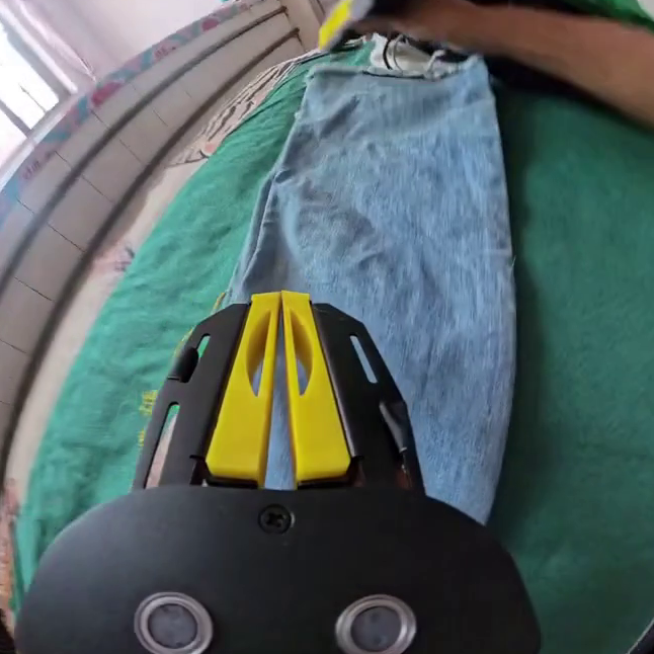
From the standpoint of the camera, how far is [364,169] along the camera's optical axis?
290mm

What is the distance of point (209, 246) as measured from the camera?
1.165 feet

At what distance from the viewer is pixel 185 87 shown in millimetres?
945

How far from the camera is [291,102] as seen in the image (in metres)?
0.459

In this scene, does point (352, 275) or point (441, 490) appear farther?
point (352, 275)

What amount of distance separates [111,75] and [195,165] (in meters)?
0.863

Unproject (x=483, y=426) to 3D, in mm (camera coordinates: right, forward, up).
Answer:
(102, 166, -65)

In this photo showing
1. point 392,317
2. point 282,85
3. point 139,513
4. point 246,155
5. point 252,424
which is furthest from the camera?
point 282,85

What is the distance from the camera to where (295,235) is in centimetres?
28.5

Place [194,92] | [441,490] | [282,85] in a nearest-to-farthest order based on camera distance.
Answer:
[441,490] → [282,85] → [194,92]

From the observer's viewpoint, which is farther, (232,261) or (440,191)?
(232,261)

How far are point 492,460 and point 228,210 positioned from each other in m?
0.415

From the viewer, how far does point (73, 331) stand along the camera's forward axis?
0.443 metres

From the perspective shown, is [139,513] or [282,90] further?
[282,90]

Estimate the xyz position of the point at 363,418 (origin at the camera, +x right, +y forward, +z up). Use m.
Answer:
(0.011, 0.077, -0.025)

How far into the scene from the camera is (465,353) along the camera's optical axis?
0.618 feet

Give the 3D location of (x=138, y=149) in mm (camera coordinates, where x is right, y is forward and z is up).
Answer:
(-780, 873, 749)

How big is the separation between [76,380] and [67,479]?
0.163 metres

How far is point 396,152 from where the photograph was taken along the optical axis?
28.8 cm

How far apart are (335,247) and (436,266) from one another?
0.095m

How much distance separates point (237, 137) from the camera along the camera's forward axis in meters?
0.461

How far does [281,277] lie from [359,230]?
88 mm

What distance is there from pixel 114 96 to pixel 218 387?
137.0 cm
